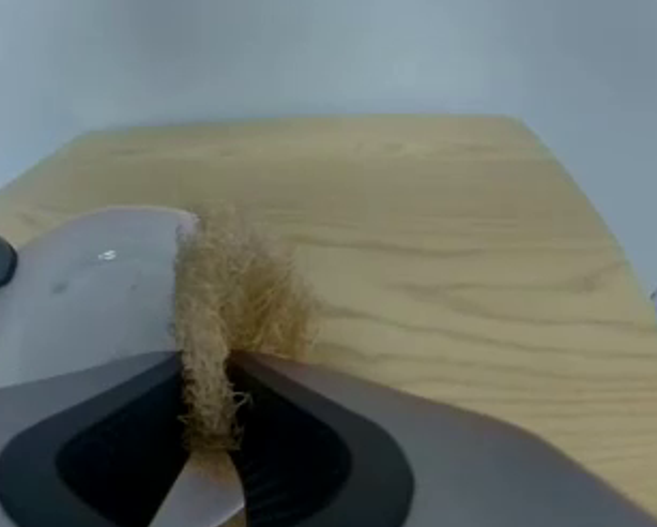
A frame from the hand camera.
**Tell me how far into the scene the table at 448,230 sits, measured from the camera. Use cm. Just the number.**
21.2

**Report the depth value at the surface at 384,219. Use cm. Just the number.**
22.3

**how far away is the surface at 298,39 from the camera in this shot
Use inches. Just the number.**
11.4

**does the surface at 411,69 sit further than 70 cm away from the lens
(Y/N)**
N

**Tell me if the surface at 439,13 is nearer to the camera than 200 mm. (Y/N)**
N

